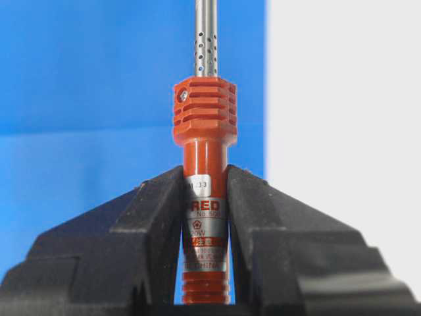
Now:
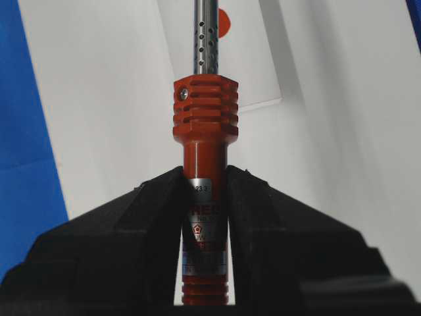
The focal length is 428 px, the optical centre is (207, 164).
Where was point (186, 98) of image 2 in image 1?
moved
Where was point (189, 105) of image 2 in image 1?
moved
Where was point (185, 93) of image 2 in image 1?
moved
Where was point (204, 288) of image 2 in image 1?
moved
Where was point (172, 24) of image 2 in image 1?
out of view
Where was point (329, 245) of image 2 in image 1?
on the gripper
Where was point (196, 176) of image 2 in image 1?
moved
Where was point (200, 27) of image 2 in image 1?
moved
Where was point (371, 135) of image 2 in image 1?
out of view
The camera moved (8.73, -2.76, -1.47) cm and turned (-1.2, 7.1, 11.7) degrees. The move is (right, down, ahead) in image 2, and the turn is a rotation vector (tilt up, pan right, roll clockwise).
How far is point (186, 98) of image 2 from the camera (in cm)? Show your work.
Match in image 1: it moved, so can't triangulate
Depth ≈ 15.4 cm
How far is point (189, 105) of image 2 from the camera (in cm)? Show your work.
Match in image 1: it moved, so can't triangulate
Depth ≈ 15.2 cm
